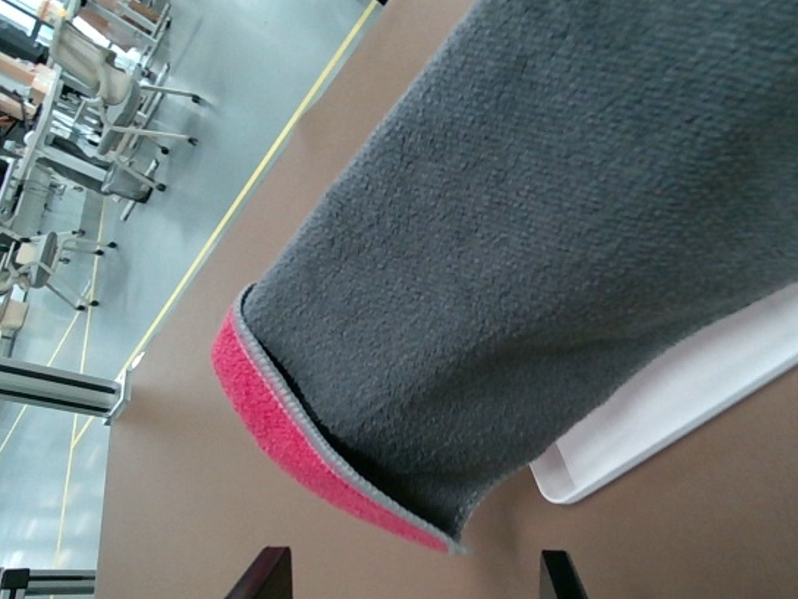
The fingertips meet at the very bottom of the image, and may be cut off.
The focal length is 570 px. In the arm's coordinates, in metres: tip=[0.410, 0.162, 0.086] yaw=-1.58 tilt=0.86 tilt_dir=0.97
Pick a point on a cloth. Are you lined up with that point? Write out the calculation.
Cloth: at (608, 172)
Spot straight below the gripper: (592, 565)
Gap right in the image ≈ 0.078 m
Gap up in the image ≈ 0.091 m
Image right, in the arm's axes = (cos(yaw), sin(yaw)) = (cos(-1.58), sin(-1.58)) = (-0.009, -1.000)
Image up, in the arm's axes = (-sin(yaw), cos(yaw)) = (1.000, -0.009)
Move = gap right × image right + gap up × image up = 0.078 × (-0.009, -1.000) + 0.091 × (1.000, -0.009) = (0.090, -0.079) m
Goal = tip + move = (0.410, 0.162) + (0.090, -0.079) = (0.500, 0.083) m
Length of the move = √(0.090² + (-0.079)²) = 0.120 m
Lined up (within 0.02 m)? 0.120 ≥ 0.02, so no
